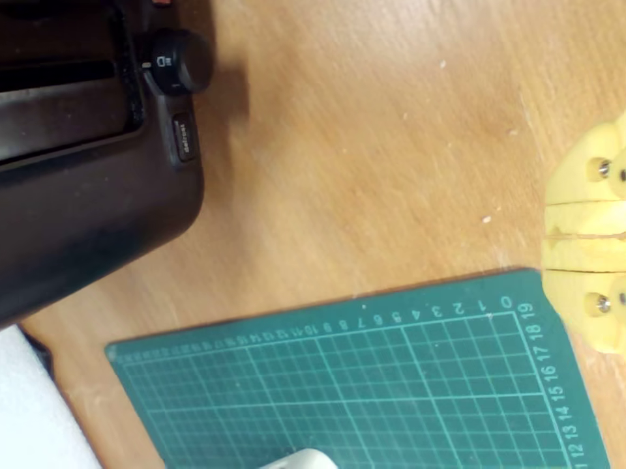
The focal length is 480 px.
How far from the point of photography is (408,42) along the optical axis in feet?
0.962

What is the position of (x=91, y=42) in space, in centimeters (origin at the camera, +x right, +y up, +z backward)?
(-11.8, 10.2, -25.5)

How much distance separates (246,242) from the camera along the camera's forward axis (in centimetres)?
39.6

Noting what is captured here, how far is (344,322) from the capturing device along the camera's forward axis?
377 millimetres

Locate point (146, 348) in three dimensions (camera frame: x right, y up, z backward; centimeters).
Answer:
(-17.5, -12.1, -49.9)

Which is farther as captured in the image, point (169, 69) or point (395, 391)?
point (395, 391)

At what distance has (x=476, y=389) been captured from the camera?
347 millimetres

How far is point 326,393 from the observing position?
16.15 inches

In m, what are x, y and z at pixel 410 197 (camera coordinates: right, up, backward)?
(0.063, 0.024, -0.323)

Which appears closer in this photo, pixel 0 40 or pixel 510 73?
pixel 0 40

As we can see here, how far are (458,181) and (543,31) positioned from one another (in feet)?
0.291

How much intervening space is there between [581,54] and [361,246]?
168 millimetres

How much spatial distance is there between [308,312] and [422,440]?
0.432 ft

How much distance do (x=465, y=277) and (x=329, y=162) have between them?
11.8cm

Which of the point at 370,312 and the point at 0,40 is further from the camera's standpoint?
the point at 370,312

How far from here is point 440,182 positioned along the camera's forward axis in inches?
12.25

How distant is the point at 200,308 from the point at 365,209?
198mm

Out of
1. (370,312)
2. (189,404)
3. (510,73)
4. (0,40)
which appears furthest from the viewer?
(189,404)

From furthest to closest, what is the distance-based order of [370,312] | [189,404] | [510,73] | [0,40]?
[189,404]
[370,312]
[510,73]
[0,40]

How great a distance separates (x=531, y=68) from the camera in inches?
10.65

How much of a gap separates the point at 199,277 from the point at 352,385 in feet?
0.534

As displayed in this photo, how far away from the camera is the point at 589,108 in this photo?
10.43 inches

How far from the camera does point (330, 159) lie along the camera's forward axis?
0.339 m
